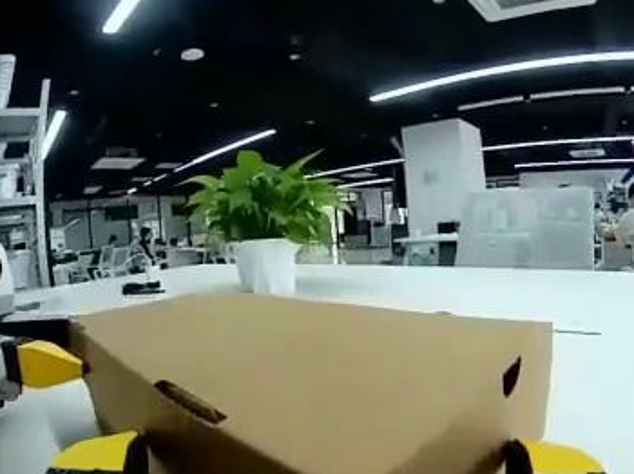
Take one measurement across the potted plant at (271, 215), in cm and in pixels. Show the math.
Actual size ≈ 26.5 cm
Edge pixels: (231, 242), (326, 179)
Size in pixels = √((326 − 231)² + (242 − 179)²) = 114 px
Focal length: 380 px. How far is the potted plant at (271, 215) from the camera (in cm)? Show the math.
Depth = focal length × actual size ÷ size in pixels = 380 × 26.5 ÷ 114 = 88.3 cm
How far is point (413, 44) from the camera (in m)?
3.03
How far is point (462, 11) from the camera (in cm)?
241.0
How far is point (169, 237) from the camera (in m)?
5.63
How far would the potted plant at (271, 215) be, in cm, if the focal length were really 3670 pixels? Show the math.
Depth = focal length × actual size ÷ size in pixels = 3670 × 26.5 ÷ 114 = 853.1 cm
